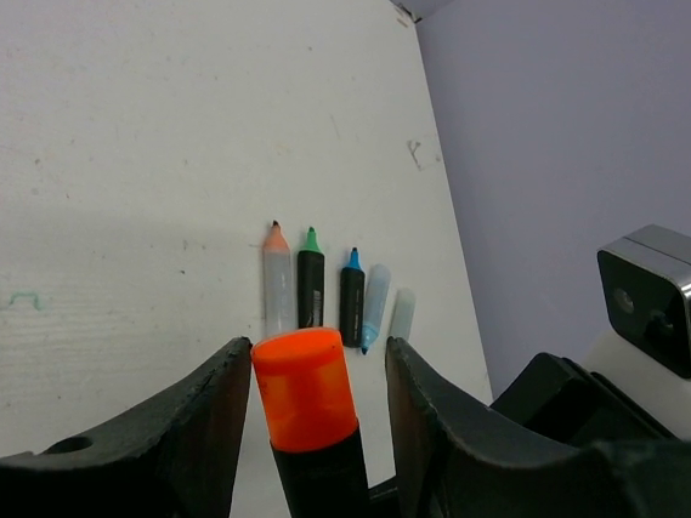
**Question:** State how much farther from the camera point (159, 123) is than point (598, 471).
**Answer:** I'd say 12.2 in.

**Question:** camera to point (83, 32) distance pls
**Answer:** Around 12.5 in.

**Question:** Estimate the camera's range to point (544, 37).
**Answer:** About 27.1 in from the camera.

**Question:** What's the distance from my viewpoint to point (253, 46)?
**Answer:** About 17.5 in.

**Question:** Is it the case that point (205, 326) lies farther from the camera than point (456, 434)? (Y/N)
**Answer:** Y.

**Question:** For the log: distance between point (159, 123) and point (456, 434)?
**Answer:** 13.2 in

